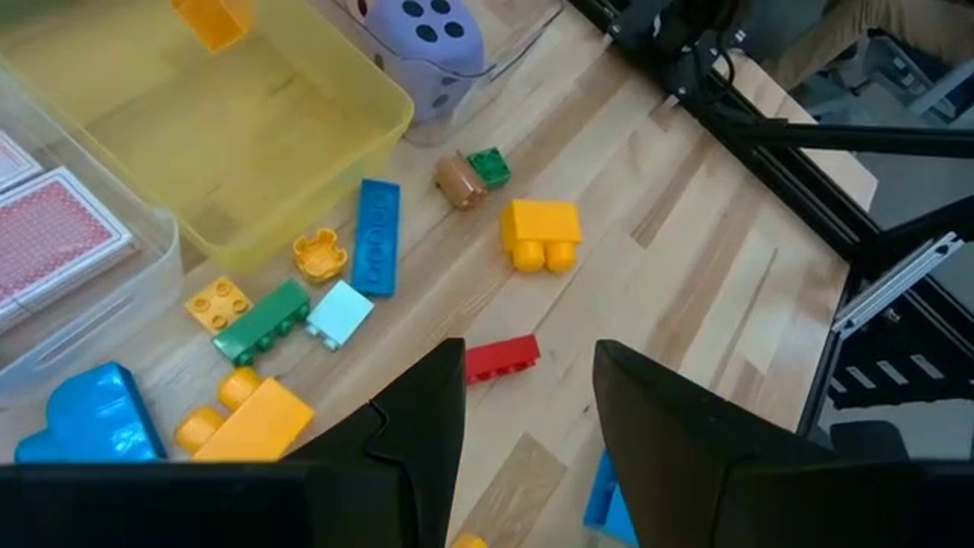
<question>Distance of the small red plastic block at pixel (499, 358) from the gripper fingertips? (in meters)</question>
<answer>0.267 meters</answer>
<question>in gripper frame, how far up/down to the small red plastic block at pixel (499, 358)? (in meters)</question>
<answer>0.129 meters down</answer>
